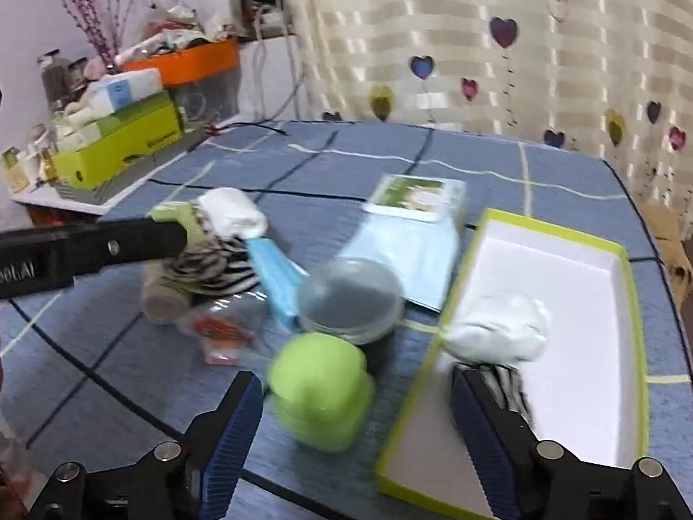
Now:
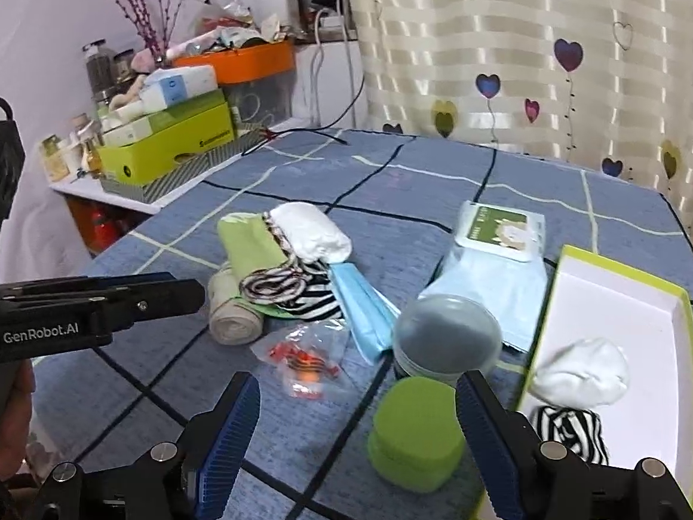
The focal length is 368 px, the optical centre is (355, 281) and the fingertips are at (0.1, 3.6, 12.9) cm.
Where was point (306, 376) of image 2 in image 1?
[223, 344]
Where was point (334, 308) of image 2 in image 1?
[254, 282]
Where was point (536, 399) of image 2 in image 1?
[451, 357]
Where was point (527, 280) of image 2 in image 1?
[435, 240]
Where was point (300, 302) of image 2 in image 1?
[222, 278]
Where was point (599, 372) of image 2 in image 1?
[508, 322]
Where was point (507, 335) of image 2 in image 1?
[414, 293]
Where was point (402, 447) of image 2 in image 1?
[302, 403]
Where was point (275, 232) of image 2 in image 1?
[198, 215]
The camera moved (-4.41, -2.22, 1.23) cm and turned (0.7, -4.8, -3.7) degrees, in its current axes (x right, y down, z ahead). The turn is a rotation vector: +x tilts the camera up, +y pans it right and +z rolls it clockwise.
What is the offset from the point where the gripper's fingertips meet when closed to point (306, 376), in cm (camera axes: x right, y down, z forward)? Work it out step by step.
Same point in image 1: (223, 344)
Lens distortion: too large to triangulate
Depth by eye: about 24.5 cm
Right of the camera: about -3.3 cm
Down from the camera: about 6.5 cm
From the fingertips = (right, down, depth) - fingertips = (-3.3, 6.5, 24.5) - (0.1, 3.6, 12.9) = (-3.4, 2.9, 11.6) cm
Would closing now pinch that exact spot? no
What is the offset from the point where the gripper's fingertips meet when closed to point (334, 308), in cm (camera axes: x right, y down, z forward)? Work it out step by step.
Same point in image 1: (254, 282)
Lens distortion: small
With the camera's turn undone = (254, 282) rotated by (-0.7, 4.8, 3.7) degrees = (286, 281)
Parallax in x = 286 - 334 = -48 px
Pixels from centre = 286 - 355 = -69 px
Depth = (focal length * move right - pixels from centre * move ahead) / parallax = (368 * (-4.41) - (-69) * 1.23) / (-48) = (-1622.88 - (-84.87)) / (-48) = -1538.01 / (-48) = 32.0 cm
Right of the camera = (x - centre x) * depth / focal length = (334 - 355) * 32.0 / 368 = -1.8 cm
Down from the camera = (y - centre y) * depth / focal length = (308 - 281) * 32.0 / 368 = 2.3 cm
From the fingertips = (right, down, depth) - fingertips = (-1.8, 2.3, 32.0) - (0.1, 3.6, 12.9) = (-1.9, -1.3, 19.1) cm
Would closing now pinch that exact spot? no
